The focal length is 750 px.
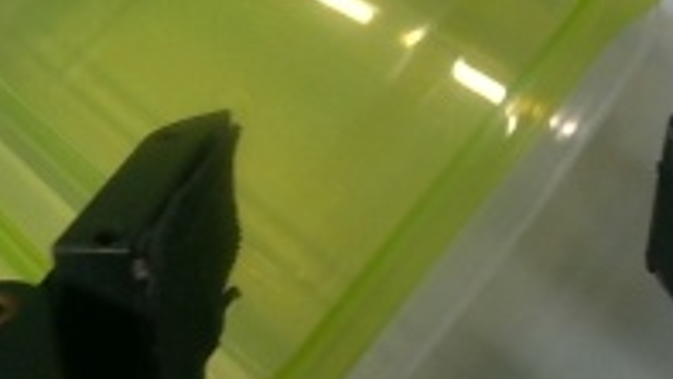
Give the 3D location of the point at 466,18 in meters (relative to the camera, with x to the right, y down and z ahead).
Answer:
(0.030, -0.039, 0.167)

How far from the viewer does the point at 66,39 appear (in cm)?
19.1

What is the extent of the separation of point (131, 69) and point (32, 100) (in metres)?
0.026

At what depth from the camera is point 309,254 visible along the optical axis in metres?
0.149

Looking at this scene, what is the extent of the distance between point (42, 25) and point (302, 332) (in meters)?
0.111

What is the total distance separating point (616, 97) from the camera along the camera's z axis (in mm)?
155

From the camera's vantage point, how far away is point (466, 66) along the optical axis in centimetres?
16.3

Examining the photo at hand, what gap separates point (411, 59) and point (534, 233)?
0.048 meters

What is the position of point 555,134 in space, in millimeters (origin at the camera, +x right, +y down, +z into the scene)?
(46, -12, 154)

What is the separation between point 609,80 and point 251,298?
8.8 cm

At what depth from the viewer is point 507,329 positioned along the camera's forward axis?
142 millimetres

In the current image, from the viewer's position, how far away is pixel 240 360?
144 mm

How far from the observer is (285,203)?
15.9 centimetres

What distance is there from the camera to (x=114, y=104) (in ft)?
0.588

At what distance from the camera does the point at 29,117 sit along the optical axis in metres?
0.183

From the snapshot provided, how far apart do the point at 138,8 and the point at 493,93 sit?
0.310ft

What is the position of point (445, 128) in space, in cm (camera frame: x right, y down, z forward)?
(2.3, -1.3, 15.6)
